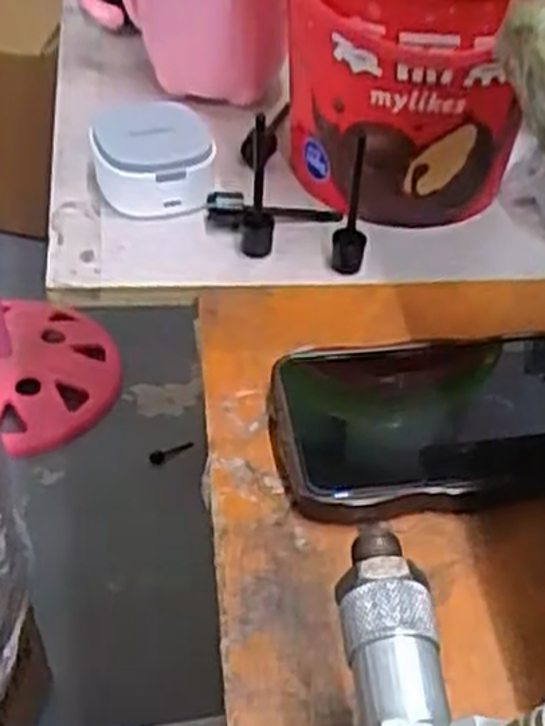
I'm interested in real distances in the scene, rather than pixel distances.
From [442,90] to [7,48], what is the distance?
3.814 feet

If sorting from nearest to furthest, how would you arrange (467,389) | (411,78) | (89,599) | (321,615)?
(321,615)
(411,78)
(467,389)
(89,599)

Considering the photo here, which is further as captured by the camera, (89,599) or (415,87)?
(89,599)

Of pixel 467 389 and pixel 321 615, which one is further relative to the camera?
pixel 467 389

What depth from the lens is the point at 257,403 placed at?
1.258 feet

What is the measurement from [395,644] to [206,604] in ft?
3.247

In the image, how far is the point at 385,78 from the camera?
0.428 meters

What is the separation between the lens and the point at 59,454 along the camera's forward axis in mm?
1300

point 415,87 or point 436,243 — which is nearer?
point 415,87

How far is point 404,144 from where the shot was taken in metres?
0.449

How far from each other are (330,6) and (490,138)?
0.297 ft

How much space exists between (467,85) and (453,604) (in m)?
0.222

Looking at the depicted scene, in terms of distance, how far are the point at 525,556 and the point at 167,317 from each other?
1.230 metres

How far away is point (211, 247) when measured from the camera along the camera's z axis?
471 mm

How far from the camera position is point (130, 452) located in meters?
1.305

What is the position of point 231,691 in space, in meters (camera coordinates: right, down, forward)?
(-0.013, 0.103, 0.292)

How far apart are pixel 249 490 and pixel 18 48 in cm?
123.4

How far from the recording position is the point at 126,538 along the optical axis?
4.014 feet

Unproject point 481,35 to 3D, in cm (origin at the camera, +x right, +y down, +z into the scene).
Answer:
(8.3, -12.5, 41.1)

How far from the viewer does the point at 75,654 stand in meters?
1.212

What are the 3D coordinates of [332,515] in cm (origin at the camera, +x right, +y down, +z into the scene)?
(2.1, 5.5, 33.9)

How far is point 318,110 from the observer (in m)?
0.451

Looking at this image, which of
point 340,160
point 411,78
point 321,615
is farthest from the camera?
point 340,160
